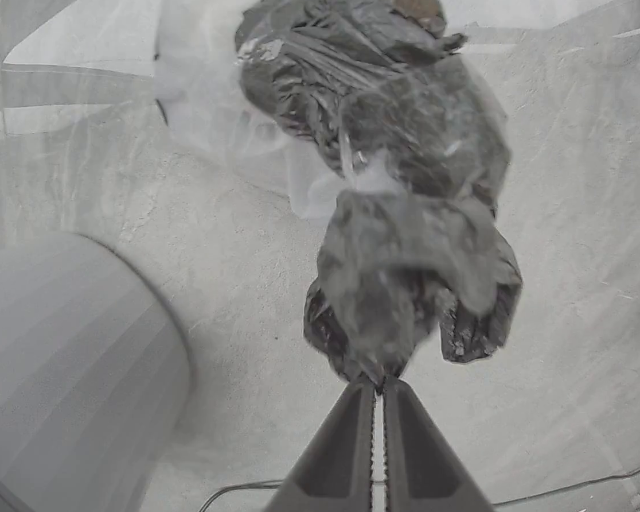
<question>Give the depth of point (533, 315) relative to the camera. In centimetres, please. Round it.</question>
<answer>approximately 17 centimetres</answer>
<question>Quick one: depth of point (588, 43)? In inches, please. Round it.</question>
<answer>approximately 4 inches</answer>
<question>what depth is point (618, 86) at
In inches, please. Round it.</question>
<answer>approximately 4 inches</answer>
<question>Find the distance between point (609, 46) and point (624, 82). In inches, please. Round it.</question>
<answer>approximately 1 inch</answer>
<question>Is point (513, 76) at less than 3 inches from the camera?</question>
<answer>no</answer>
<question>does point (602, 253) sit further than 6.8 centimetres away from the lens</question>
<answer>yes</answer>
